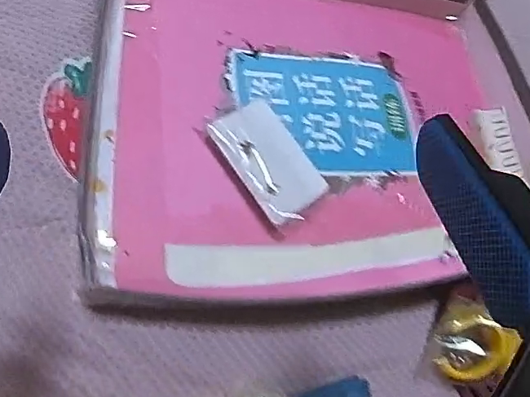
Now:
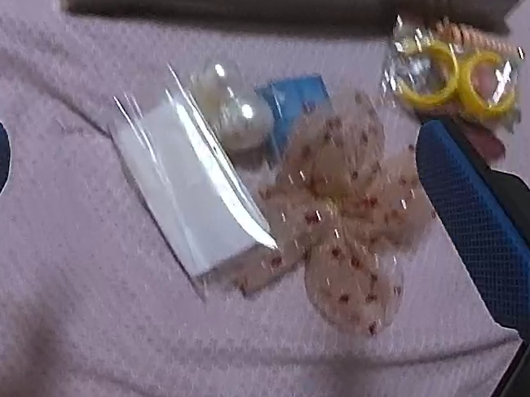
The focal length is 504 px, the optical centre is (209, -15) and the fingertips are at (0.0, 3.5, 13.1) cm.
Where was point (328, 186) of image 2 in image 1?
out of view
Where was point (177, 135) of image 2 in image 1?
out of view
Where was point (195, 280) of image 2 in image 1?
out of view
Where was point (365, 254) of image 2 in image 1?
out of view
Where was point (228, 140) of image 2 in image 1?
out of view
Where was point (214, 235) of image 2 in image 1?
out of view
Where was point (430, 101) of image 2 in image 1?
[471, 376]
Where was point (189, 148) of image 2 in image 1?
out of view
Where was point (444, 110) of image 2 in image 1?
[481, 380]
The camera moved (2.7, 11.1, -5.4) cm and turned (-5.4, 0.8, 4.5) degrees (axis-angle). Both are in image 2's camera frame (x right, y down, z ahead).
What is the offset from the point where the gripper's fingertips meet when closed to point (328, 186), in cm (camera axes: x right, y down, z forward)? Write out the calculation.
Same point in image 1: out of view, so can't triangulate
Depth by eye: about 18.9 cm
Right of the camera: about 4.8 cm
Down from the camera: about 8.2 cm
Offset = (right, down, depth) - fingertips = (4.8, 8.2, 18.9) - (0.0, 3.5, 13.1) = (4.8, 4.7, 5.8) cm
Is that point where the fingertips would close? no
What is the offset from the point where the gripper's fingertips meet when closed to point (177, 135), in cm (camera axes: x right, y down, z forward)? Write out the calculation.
Same point in image 1: out of view, so can't triangulate
Depth by eye: about 19.6 cm
Right of the camera: about -1.3 cm
Down from the camera: about 6.1 cm
Offset = (right, down, depth) - fingertips = (-1.3, 6.1, 19.6) - (0.0, 3.5, 13.1) = (-1.3, 2.6, 6.5) cm
Is that point where the fingertips would close? no
